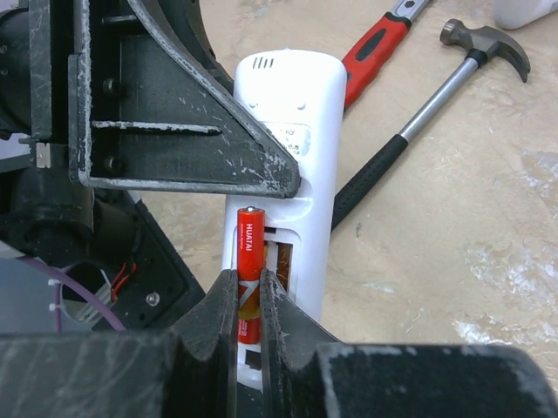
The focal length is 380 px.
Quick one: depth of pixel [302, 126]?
Approx. 144 mm
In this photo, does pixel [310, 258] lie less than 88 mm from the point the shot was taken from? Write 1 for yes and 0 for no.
0
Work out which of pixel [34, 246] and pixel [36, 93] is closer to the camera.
Pixel [36, 93]
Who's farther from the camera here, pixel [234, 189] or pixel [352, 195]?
Pixel [352, 195]
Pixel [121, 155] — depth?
Approx. 149 mm
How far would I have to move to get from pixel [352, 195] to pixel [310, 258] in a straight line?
Approx. 176 mm
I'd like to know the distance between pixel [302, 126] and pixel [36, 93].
Approx. 102 mm
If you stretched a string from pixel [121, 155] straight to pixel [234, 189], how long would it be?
Approx. 50 mm
